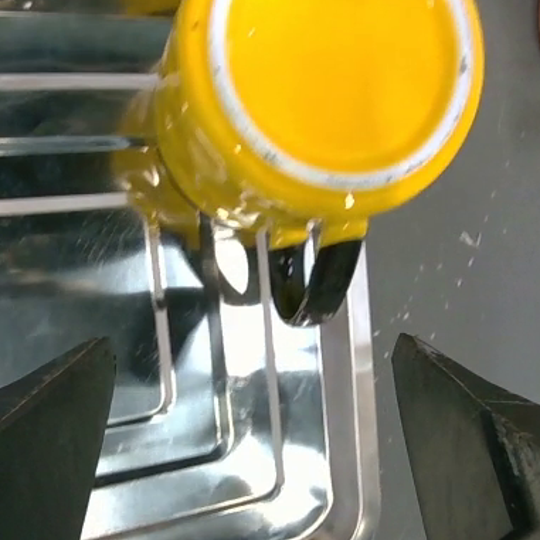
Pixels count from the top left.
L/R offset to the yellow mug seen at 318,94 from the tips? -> 16mm to the right.
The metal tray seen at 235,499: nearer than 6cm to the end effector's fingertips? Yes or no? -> no
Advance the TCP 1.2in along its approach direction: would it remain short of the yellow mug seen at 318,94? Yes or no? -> yes
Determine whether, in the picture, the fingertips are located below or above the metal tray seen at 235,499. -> Above.
